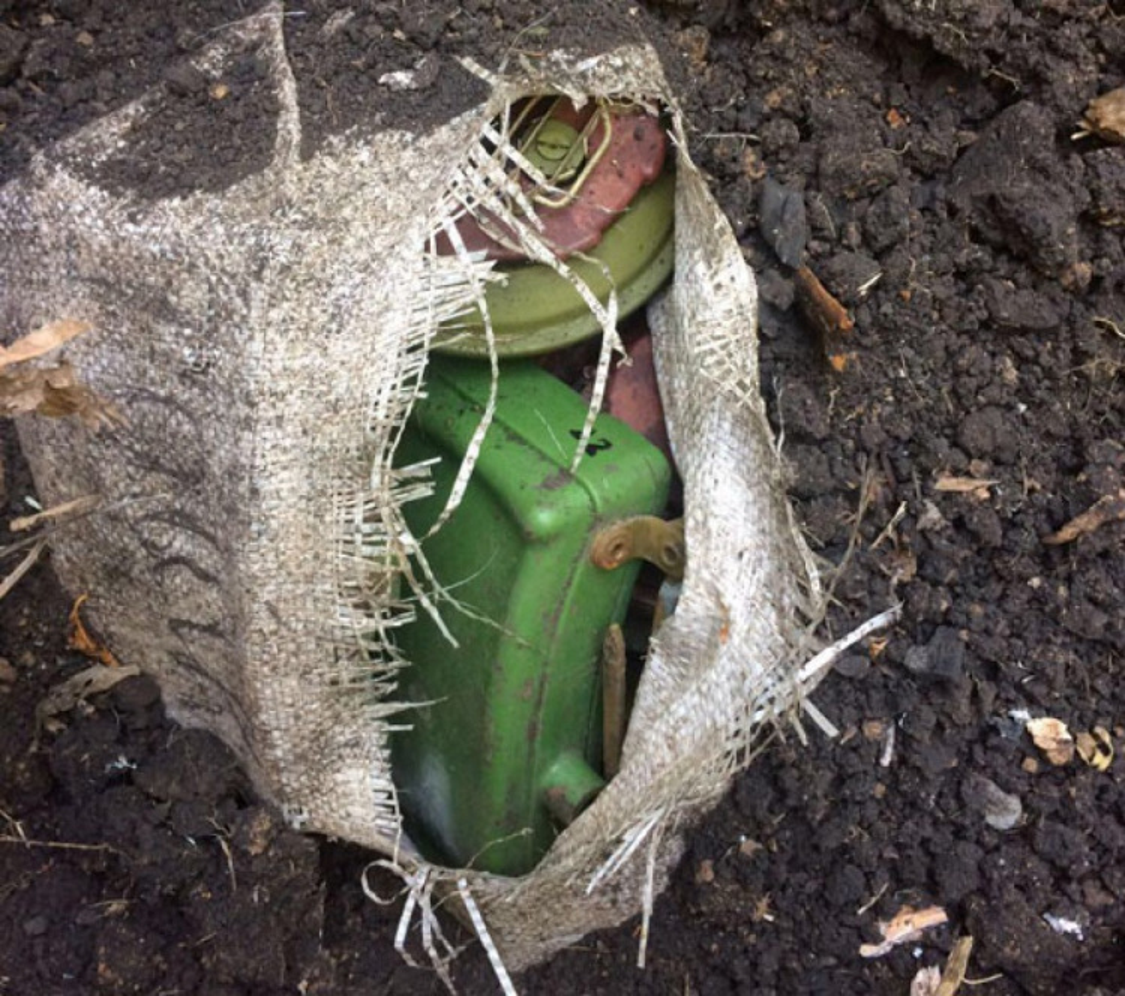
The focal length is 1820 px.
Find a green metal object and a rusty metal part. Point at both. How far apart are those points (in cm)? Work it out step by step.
Green metal object: pixel (513, 614), depth ≈ 63.0 cm
Rusty metal part: pixel (572, 176), depth ≈ 63.8 cm
Difference across the image ≈ 15.5 cm
Depth difference = 63.8 - 63.0 = 0.8 cm
Distance = sqrt(difference across the image^2 + depth difference^2) = sqrt(15.5^2 + 0.8^2) = 15.5 cm
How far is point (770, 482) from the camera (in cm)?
65.0
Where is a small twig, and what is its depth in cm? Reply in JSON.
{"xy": [825, 317], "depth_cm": 65.7}
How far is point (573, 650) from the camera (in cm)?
64.6
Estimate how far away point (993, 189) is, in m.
0.656
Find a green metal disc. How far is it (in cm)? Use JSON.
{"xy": [557, 302], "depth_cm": 64.9}
